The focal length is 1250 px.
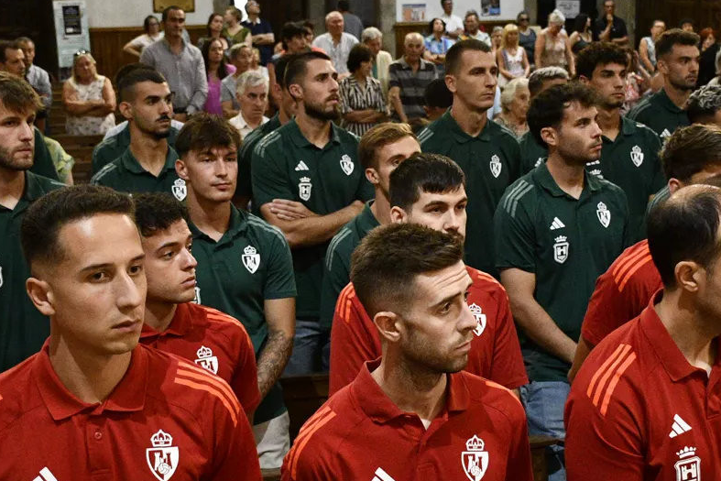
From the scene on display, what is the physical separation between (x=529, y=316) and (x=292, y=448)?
1857mm

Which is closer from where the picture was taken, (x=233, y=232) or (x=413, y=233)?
(x=413, y=233)

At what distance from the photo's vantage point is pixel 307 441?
98.5 inches

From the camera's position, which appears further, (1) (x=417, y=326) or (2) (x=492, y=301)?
(2) (x=492, y=301)

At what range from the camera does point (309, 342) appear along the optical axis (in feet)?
16.1

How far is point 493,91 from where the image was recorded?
18.6 ft

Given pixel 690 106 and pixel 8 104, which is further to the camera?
pixel 690 106

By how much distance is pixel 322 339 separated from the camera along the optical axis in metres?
4.84

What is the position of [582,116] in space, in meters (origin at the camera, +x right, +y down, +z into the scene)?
(0.79, -0.44, 4.45)

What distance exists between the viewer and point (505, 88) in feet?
24.6

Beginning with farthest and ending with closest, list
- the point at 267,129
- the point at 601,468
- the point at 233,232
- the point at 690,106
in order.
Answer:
the point at 267,129 > the point at 690,106 > the point at 233,232 > the point at 601,468

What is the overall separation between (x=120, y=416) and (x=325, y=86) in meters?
3.32

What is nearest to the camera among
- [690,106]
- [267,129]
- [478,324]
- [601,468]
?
[601,468]

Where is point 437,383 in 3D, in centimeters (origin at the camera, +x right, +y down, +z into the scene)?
(16, 29, 252)

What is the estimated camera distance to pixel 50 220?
247cm

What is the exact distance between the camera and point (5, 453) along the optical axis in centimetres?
233

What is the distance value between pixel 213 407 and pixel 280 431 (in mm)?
1548

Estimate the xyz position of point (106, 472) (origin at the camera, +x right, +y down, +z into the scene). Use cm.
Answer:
(-46, 42, 233)

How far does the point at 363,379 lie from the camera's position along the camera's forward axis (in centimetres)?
255

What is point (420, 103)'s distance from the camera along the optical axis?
34.8 ft

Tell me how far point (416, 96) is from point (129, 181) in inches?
229

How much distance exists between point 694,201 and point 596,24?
1781 cm

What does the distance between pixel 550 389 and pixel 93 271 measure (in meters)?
2.18
